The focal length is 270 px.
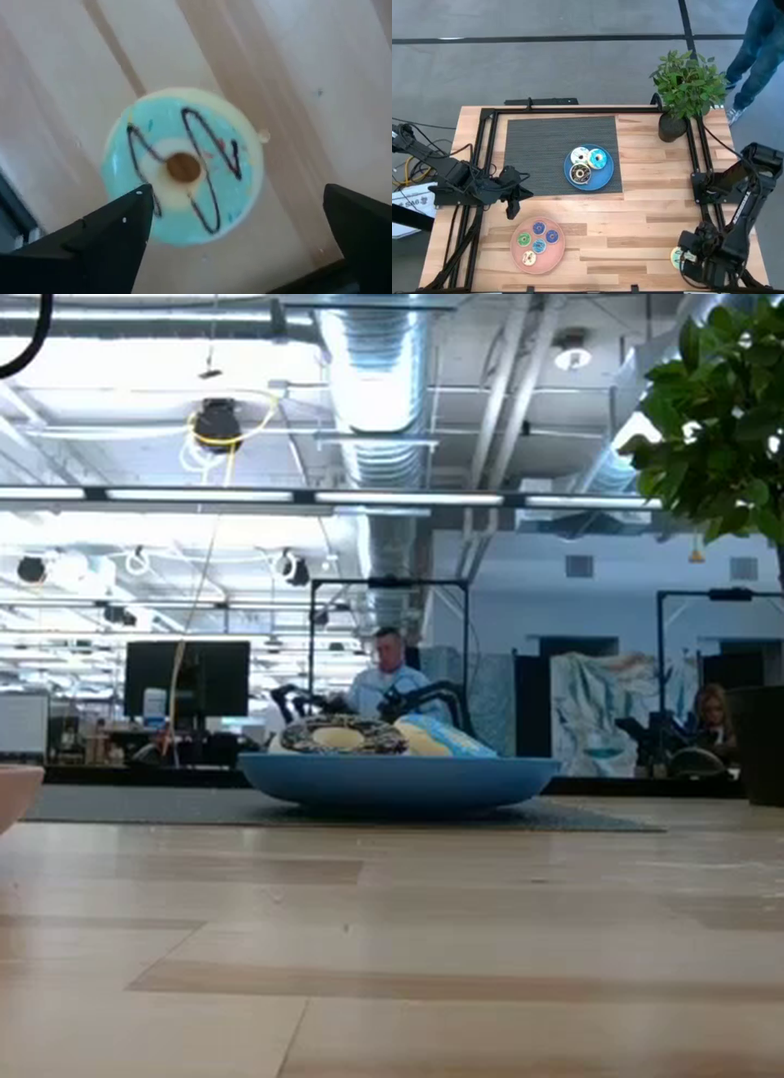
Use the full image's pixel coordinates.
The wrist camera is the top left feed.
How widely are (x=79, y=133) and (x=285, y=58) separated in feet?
0.400

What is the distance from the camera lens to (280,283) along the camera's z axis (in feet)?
0.544

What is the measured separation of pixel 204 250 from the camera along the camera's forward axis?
0.166 m

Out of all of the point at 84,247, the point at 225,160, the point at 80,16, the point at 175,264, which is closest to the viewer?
the point at 84,247

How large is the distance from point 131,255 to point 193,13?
0.118 m

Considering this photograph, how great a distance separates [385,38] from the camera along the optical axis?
133 millimetres

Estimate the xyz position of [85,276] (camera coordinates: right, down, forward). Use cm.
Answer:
(-2.5, 3.0, 6.3)

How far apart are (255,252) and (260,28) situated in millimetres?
130

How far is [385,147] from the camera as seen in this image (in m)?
0.143

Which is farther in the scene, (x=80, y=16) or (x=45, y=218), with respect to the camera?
(x=45, y=218)

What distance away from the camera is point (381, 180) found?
0.483ft

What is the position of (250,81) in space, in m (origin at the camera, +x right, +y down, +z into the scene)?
(0.030, -0.035, 0.144)

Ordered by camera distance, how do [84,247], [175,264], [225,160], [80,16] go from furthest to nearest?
[175,264], [80,16], [225,160], [84,247]

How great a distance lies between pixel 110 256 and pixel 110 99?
0.327 ft

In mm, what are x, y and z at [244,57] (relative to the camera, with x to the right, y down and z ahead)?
(26, -48, 141)

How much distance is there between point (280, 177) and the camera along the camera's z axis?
6.00 inches

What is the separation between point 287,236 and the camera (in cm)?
15.9

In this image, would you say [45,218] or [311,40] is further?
[45,218]

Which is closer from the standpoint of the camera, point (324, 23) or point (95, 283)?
point (95, 283)

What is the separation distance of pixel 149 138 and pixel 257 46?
75 millimetres

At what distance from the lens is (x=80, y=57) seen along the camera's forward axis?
0.490 ft

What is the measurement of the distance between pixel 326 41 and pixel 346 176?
76 millimetres

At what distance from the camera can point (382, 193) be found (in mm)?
149
